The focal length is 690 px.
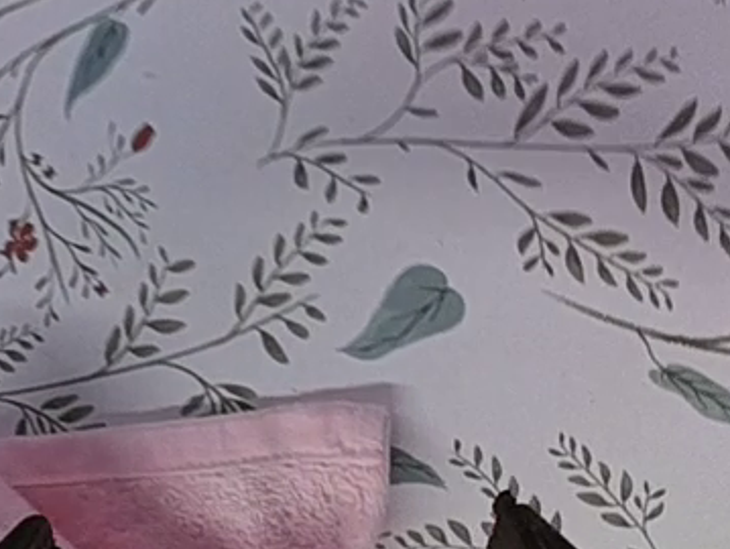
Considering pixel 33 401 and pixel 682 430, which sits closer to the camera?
pixel 682 430

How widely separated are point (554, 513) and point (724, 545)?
0.049m

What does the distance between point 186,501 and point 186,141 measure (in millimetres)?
99

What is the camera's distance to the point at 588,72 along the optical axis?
0.548 feet

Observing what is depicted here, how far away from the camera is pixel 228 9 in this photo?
0.600ft

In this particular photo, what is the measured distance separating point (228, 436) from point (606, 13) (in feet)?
0.486

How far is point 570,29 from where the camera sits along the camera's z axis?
0.168 meters

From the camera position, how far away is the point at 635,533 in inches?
6.34

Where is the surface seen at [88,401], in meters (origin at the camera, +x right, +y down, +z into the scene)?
(-0.078, 0.038, 0.185)

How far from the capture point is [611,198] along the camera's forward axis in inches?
6.51

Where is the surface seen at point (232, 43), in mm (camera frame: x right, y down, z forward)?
(-36, -64, 182)

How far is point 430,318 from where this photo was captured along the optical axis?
0.171 m

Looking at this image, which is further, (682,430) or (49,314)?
(49,314)

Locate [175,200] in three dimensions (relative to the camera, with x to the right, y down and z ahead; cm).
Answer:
(-5.1, -2.0, 18.3)

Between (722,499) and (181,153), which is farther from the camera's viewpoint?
(181,153)

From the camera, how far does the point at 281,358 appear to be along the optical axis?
0.177 m

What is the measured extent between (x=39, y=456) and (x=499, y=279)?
0.454ft

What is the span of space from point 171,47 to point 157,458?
4.57 inches

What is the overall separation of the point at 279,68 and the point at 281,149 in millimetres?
23

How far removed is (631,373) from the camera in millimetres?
163

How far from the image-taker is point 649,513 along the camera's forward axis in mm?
161
